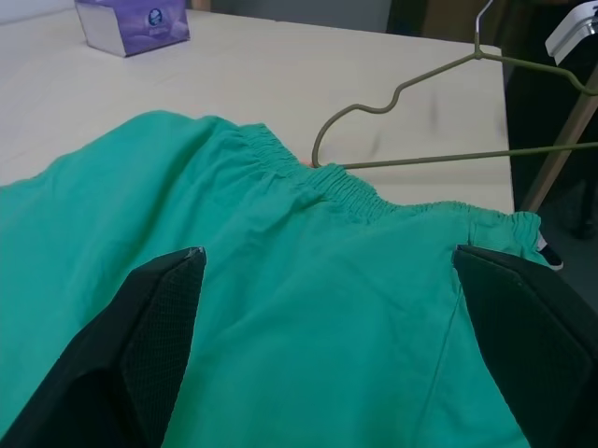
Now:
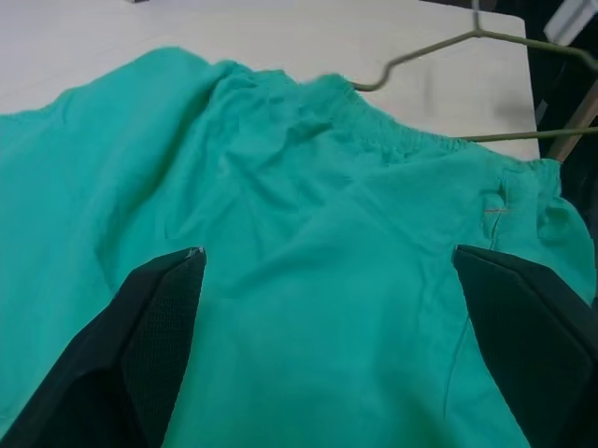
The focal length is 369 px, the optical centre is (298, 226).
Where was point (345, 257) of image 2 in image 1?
[322, 316]
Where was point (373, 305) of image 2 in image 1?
[350, 366]
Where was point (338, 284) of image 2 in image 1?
[316, 345]
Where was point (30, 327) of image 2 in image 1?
[17, 408]
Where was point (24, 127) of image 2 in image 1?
[17, 197]
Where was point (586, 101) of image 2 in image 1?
[573, 118]
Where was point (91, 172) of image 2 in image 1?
[79, 241]
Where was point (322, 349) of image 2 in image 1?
[300, 416]
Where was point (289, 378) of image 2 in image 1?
out of view
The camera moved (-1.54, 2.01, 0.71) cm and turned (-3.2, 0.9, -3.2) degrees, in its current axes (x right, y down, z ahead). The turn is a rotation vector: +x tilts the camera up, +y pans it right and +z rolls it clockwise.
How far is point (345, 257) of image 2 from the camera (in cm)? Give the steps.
Match in image 1: (322, 316)
Lens distortion: small
Corrected for the turn = (322, 316) rotated by (3.2, -0.9, 3.2) degrees = (312, 295)
Shift in y = 295 − 257 = 38 px
Pixels from centre = 295 − 226 = 69 px
Depth = (focal length × move down − pixels from centre × move ahead) / shift = (369 × 2.01 − 69 × 0.71) / 38 = (741.69 − 48.99) / 38 = 692.7 / 38 = 18.2 cm
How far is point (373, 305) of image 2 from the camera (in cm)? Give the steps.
Match in image 1: (350, 366)
Lens distortion: small
Corrected for the turn = (350, 366) rotated by (3.2, -0.9, 3.2) degrees = (336, 345)
Shift in y = 345 − 305 = 40 px
Pixels from centre = 345 − 226 = 119 px
Depth = (focal length × move down − pixels from centre × move ahead) / shift = (369 × 2.01 − 119 × 0.71) / 40 = (741.69 − 84.49) / 40 = 657.2 / 40 = 16.4 cm
